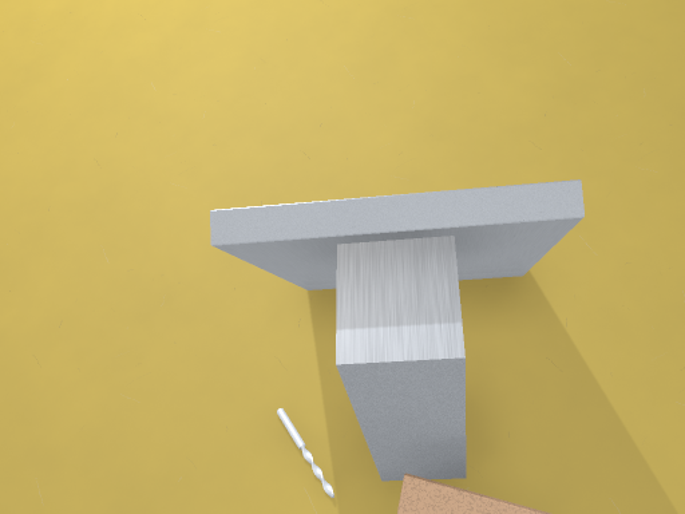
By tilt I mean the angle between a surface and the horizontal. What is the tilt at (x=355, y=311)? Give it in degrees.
0

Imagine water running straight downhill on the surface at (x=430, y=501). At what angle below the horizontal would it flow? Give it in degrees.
33

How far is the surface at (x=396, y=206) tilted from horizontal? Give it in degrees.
24

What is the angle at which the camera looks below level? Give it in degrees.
58

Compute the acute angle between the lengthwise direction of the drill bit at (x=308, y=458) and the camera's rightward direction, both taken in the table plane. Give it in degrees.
58

